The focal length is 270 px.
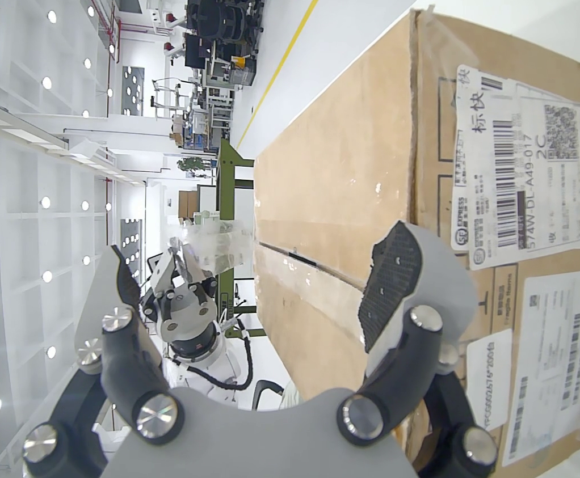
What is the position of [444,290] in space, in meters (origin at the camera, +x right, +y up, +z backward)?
(0.044, -0.015, -0.078)

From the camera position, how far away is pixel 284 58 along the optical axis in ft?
8.045

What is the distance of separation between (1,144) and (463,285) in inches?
222.39

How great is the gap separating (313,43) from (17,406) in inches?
249.63

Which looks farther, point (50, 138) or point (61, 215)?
point (61, 215)

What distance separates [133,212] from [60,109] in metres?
2.456

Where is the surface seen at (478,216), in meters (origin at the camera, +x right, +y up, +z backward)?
(0.078, 0.010, -0.112)

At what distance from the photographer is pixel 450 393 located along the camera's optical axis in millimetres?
78

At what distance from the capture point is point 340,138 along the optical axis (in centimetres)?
15.1

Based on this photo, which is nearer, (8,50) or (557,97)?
(557,97)

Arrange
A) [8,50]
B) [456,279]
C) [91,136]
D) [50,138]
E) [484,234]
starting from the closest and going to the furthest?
[456,279], [484,234], [8,50], [50,138], [91,136]

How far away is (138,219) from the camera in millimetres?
6044

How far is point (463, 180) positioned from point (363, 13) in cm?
174.9

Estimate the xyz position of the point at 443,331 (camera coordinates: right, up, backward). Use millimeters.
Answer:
(42, -26, -76)

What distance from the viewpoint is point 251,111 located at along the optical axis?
11.746ft

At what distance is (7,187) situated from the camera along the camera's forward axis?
358.6cm

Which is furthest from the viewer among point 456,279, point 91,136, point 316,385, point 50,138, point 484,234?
point 91,136

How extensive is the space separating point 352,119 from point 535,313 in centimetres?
12.9

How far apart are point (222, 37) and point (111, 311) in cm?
397.5

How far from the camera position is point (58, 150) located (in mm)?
4327

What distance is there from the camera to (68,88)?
4.474 m

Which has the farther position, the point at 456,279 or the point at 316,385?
the point at 316,385

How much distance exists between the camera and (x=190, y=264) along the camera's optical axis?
298mm
